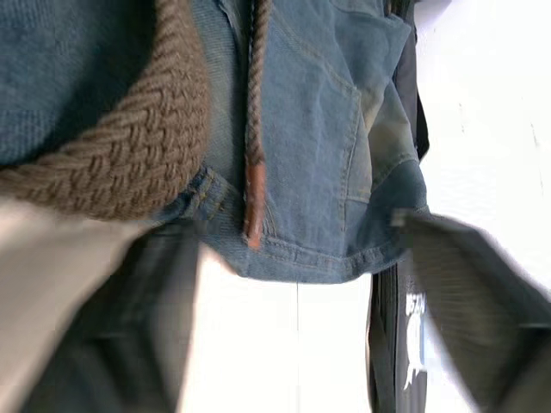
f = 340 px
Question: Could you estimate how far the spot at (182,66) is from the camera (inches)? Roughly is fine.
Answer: 3

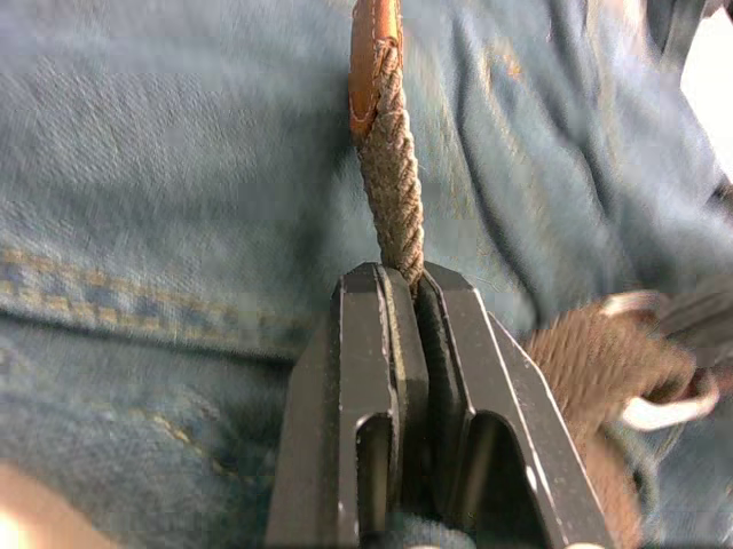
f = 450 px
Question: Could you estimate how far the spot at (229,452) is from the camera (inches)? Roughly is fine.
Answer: 3

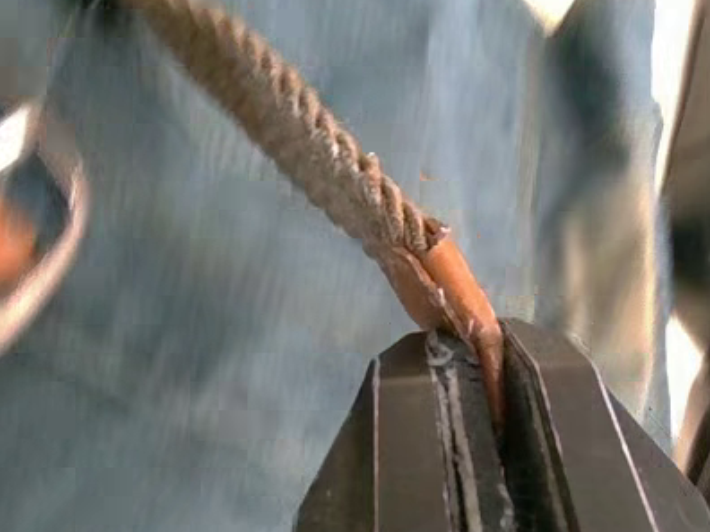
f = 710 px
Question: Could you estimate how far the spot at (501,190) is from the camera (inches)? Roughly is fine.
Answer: 10

